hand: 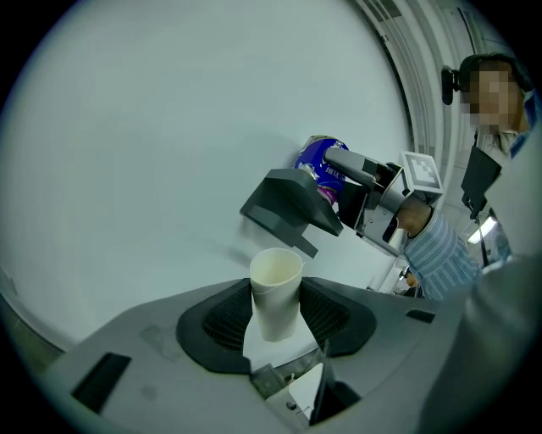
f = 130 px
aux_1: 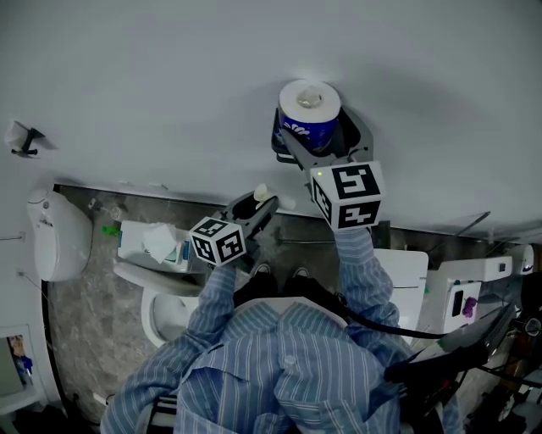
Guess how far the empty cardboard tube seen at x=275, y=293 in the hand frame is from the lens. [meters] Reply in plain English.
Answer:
Depth: 0.078 m.
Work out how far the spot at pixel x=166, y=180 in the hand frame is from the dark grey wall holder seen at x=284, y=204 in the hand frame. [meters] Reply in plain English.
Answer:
Just about 0.209 m.
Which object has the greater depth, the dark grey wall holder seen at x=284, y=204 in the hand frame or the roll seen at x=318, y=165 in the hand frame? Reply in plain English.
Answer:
That's the dark grey wall holder.
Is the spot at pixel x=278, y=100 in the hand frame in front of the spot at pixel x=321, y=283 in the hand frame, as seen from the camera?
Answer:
no
